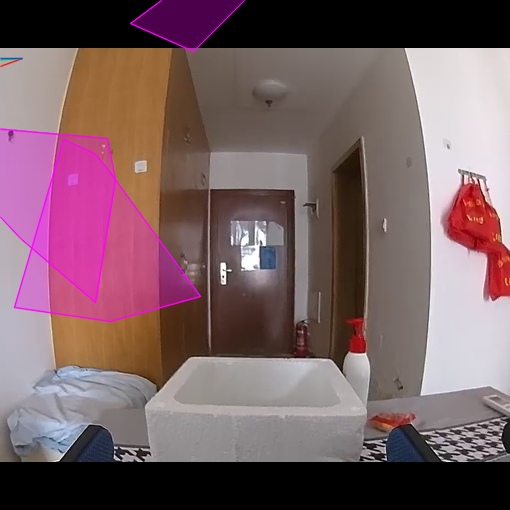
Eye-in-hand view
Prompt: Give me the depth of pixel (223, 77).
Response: ~2.39 m

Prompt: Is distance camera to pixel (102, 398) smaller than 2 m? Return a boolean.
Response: true

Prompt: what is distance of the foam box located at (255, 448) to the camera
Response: ~0.22 m

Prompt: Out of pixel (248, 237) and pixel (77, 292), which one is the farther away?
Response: pixel (248, 237)

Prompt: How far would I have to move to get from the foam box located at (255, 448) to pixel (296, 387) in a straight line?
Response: ~0.16 m

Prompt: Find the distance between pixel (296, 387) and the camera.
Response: ~0.37 m

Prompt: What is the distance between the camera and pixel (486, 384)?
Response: ~1.42 m

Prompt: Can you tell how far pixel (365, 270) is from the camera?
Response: ~2.27 m

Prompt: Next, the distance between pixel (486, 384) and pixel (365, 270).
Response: ~1.14 m

